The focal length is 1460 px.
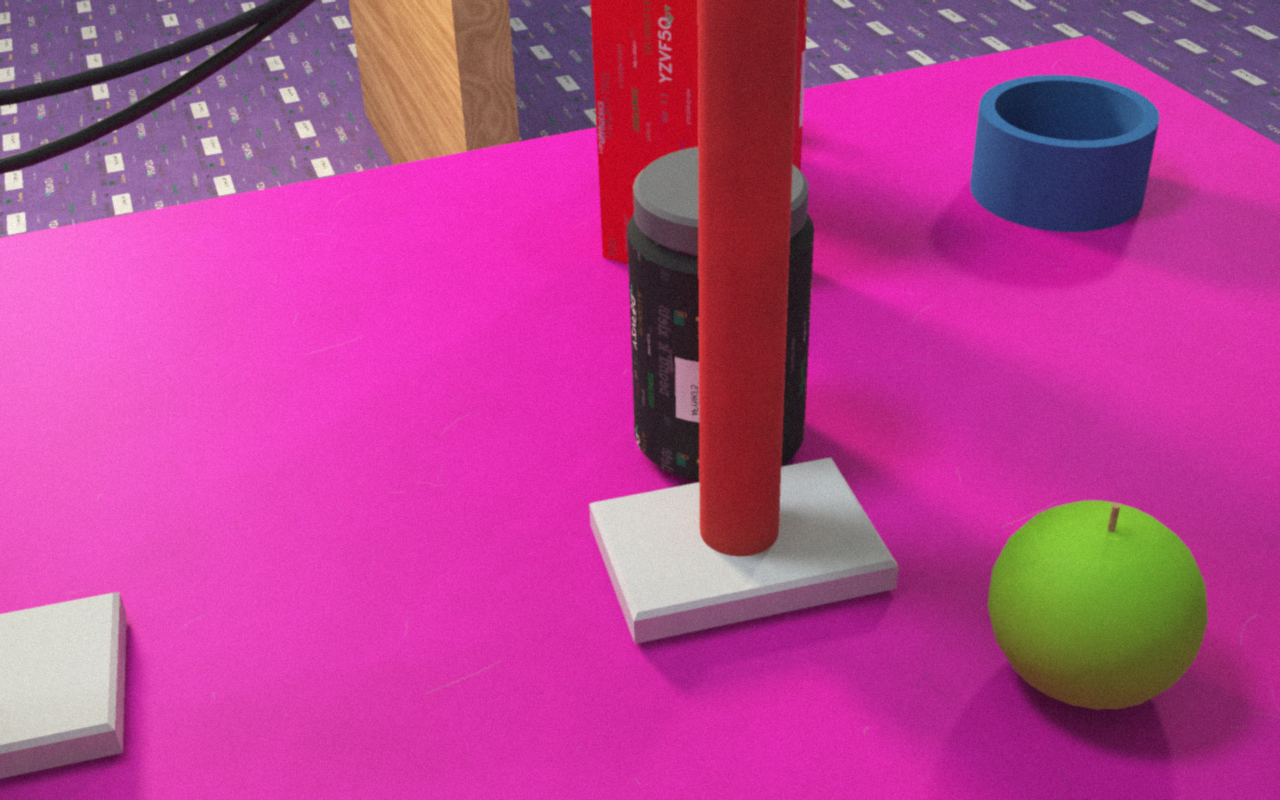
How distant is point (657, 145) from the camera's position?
2.281 ft

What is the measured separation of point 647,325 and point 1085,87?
0.365 m

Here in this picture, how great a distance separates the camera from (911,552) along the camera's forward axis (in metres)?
0.559

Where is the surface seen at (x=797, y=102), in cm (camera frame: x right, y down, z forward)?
(7.4, -13.9, 68.2)

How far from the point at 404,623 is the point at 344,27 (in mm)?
2510

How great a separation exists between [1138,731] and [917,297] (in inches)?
10.97

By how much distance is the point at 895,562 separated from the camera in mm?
535

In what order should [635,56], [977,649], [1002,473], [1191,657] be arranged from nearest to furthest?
[1191,657] → [977,649] → [1002,473] → [635,56]

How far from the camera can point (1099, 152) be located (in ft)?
2.405

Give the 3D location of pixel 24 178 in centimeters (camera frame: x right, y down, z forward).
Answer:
(-99.2, -35.7, 235.4)

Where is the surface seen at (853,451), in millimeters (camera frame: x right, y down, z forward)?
(89, 22, 612)

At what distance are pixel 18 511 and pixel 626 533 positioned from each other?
252mm

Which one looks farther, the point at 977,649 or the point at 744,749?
the point at 977,649

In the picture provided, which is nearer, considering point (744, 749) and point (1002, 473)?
point (744, 749)

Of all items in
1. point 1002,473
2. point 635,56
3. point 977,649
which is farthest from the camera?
point 635,56

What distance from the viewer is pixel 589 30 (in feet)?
9.224

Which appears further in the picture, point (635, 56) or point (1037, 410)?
point (635, 56)

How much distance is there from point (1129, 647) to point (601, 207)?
14.56 inches

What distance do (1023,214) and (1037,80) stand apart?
0.089 m

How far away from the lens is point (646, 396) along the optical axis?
584mm

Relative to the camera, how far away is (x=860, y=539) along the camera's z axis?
1.784 feet

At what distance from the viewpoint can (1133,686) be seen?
46.1cm

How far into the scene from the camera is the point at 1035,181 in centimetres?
74.9
